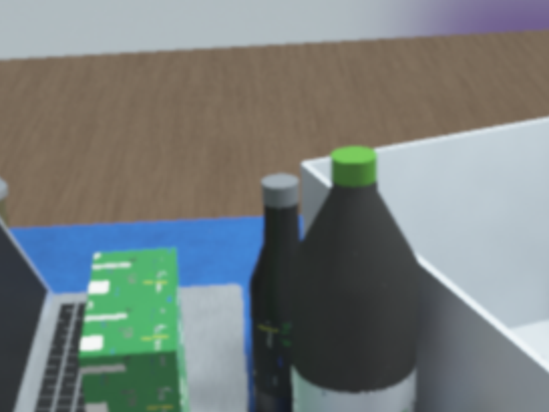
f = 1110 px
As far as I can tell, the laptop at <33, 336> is one hundred ten centimetres from the camera.
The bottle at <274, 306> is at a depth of ninety-two centimetres.
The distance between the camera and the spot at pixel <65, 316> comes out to one hundred sixteen centimetres.
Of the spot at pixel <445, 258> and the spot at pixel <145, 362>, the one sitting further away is the spot at pixel <445, 258>.
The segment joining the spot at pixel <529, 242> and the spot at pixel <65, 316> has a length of forty-eight centimetres.
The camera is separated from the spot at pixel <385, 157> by one hundred centimetres.
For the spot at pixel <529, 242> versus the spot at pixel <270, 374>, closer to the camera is the spot at pixel <270, 374>.
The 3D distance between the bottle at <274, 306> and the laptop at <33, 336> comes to thirty-one centimetres.
